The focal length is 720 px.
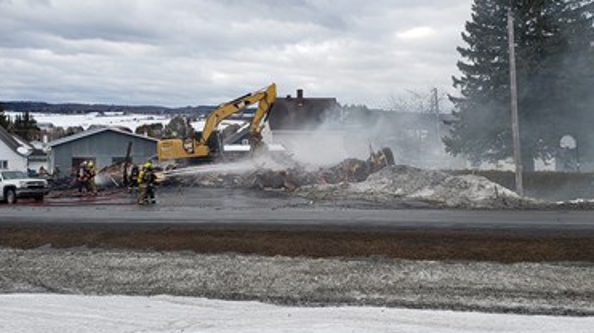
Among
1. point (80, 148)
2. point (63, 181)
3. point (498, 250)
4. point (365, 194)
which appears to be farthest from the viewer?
point (80, 148)

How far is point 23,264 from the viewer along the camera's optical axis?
47.6ft

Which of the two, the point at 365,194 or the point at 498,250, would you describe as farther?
the point at 365,194

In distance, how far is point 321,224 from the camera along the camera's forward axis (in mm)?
18912

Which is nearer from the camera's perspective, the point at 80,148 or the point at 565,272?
the point at 565,272

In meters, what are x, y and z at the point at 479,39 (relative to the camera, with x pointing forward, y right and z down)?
(43.51, 10.89, -7.61)

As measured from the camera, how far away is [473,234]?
1665 centimetres

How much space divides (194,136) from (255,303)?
3141 cm

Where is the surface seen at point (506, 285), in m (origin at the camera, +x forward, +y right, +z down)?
(12.05, 3.43, 1.95)

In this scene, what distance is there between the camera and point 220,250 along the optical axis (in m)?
15.2

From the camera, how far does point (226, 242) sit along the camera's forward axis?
52.5 feet

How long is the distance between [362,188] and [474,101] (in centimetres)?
1366

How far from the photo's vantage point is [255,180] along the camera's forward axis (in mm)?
36609

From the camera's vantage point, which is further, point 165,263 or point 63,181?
point 63,181

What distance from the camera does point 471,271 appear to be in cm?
1282

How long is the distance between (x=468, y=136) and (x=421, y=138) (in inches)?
1152

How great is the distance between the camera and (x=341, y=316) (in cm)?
1027

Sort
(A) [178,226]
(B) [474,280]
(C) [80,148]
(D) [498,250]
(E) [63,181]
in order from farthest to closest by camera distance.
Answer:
(C) [80,148] → (E) [63,181] → (A) [178,226] → (D) [498,250] → (B) [474,280]

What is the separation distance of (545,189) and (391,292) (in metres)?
24.9

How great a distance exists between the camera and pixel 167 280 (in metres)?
13.0

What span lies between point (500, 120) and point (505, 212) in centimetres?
2011

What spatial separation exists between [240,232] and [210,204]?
11236 millimetres

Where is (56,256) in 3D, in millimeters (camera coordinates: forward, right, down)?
(14936, -4985, 1878)
